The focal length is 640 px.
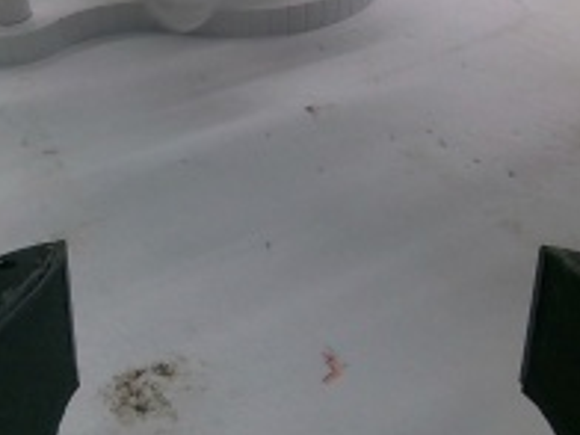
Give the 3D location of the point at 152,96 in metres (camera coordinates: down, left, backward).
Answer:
(-0.057, 0.066, -0.303)

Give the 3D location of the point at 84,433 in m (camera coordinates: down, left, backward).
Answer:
(0.059, 0.056, -0.168)

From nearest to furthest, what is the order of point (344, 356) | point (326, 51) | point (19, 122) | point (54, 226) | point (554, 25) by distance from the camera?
point (344, 356) → point (54, 226) → point (19, 122) → point (326, 51) → point (554, 25)

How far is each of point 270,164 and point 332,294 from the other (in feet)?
0.242

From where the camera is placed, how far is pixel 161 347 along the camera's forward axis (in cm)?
19.2

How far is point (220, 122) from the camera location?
28.7 cm

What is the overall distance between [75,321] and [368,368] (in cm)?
9.2

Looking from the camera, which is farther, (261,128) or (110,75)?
(110,75)

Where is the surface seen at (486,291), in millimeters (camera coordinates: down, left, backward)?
(24, -64, -215)

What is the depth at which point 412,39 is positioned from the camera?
353 mm

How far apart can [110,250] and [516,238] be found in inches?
5.68

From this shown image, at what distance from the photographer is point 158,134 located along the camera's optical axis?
27.9 cm

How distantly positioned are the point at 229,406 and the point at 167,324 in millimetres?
36

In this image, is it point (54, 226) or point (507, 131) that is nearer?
point (54, 226)

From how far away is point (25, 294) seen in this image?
8.0 centimetres

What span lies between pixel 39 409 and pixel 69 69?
27.2cm

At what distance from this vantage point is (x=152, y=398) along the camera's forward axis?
0.584 ft

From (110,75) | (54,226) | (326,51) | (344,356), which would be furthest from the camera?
(326,51)

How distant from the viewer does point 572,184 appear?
0.260 meters

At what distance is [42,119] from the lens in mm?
285

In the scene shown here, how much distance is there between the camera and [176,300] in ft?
0.677

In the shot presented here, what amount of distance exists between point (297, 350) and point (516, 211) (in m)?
0.107

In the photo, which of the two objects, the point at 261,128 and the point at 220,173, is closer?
the point at 220,173
